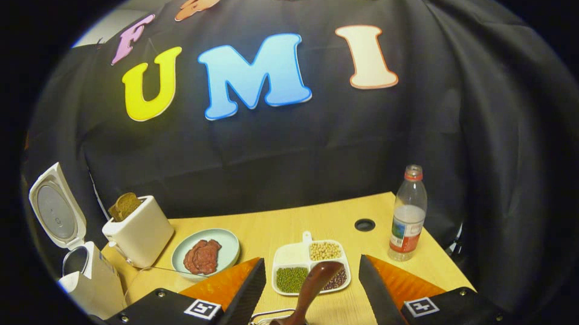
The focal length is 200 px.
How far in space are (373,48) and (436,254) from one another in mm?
709

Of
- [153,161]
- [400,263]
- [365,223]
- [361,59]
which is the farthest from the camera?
[153,161]

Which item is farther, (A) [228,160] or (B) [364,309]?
(A) [228,160]

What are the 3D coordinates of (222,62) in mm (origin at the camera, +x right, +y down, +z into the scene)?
(-236, -388, 548)

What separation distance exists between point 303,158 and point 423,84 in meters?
0.52

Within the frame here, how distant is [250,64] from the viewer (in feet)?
1.81

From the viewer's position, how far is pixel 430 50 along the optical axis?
447mm

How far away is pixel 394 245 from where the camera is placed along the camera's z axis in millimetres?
293

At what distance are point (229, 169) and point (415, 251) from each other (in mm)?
611

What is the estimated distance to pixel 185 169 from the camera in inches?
25.62

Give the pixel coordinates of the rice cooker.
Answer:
[86,271]

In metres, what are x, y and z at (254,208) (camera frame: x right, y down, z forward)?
(-0.130, 0.188, 0.685)

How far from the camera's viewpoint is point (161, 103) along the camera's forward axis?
580 mm

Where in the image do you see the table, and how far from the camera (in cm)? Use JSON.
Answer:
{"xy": [345, 217], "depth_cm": 49.5}

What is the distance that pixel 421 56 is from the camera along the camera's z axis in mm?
474

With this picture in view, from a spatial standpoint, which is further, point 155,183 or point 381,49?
point 155,183

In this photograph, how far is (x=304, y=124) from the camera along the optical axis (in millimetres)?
597

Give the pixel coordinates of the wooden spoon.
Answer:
(300, 307)

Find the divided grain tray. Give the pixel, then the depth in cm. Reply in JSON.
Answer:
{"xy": [310, 261], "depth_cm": 35.4}

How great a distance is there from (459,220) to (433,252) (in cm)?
40.0

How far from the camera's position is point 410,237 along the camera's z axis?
0.884 ft
